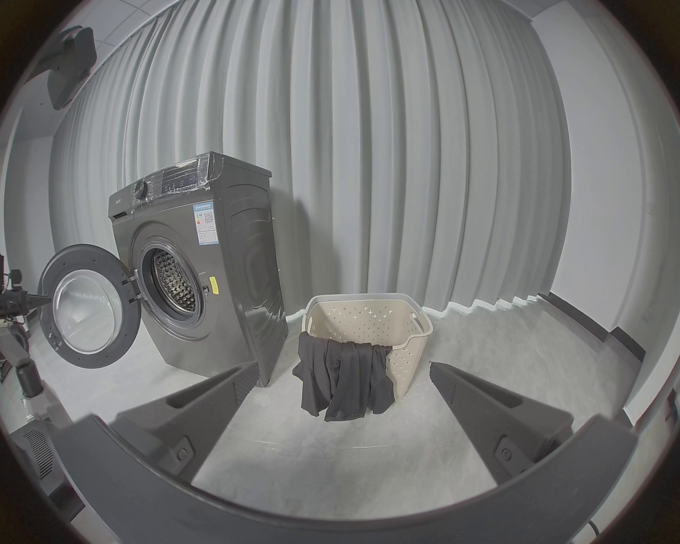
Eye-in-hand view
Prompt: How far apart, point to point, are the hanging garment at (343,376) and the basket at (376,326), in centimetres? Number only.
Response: 33.2

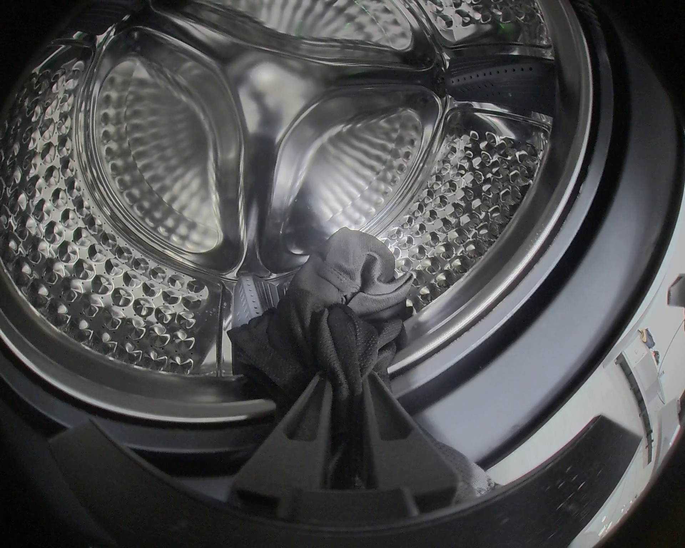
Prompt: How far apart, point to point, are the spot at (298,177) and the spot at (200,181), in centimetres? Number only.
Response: 12.0

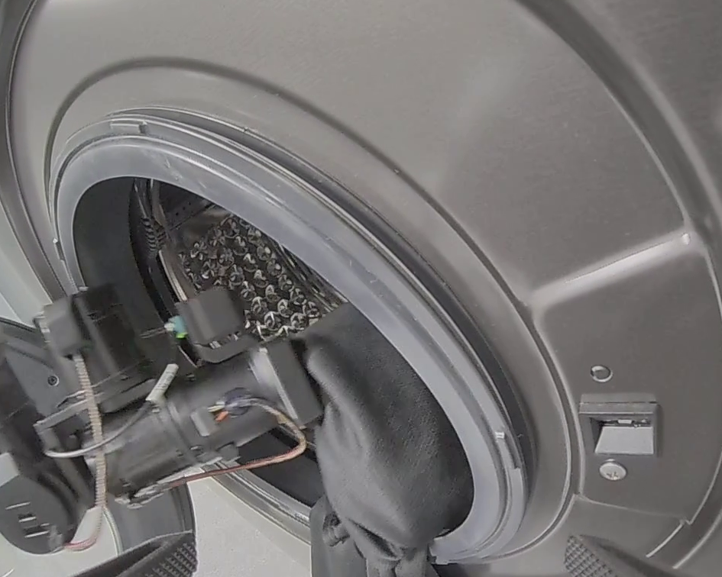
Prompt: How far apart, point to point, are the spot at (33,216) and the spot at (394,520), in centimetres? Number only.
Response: 31.5

